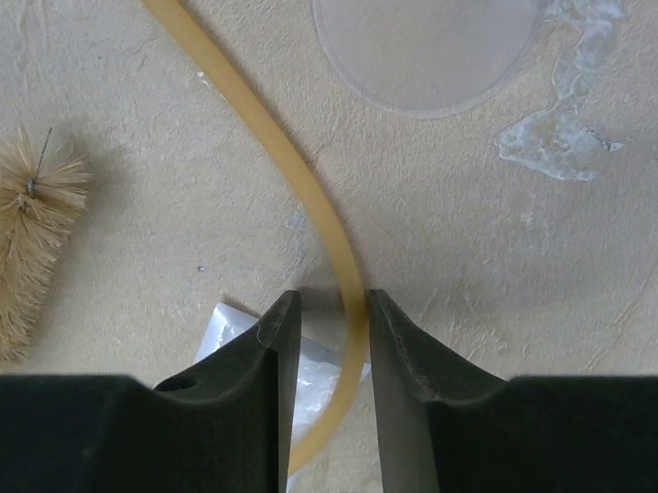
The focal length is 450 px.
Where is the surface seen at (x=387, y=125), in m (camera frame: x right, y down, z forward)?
(0.017, -0.036, 0.132)

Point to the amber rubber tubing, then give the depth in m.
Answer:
(306, 189), 0.138 m

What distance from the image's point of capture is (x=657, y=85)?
126mm

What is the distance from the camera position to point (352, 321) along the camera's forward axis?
0.15 m

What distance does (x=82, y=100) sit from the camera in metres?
0.13

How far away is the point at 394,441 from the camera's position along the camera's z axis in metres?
0.08

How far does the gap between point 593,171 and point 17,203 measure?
0.17m

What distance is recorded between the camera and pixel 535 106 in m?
0.13

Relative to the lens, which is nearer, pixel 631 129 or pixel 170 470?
pixel 170 470

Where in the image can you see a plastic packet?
[224,334]

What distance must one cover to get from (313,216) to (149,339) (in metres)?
0.07

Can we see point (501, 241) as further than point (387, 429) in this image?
Yes

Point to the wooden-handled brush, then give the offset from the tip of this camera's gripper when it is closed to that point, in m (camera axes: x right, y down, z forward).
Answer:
[7,247], offset (-0.103, -0.018, -0.008)

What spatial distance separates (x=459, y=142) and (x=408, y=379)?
0.273ft

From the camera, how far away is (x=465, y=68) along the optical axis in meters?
0.13

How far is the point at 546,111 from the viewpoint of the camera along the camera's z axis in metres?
0.13

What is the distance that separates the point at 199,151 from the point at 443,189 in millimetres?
76

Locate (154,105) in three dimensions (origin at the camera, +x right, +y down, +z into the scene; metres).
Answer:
(-0.051, -0.042, 0.133)

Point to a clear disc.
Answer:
(430,41)

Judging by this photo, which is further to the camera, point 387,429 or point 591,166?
point 591,166

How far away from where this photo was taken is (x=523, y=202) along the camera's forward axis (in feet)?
0.46
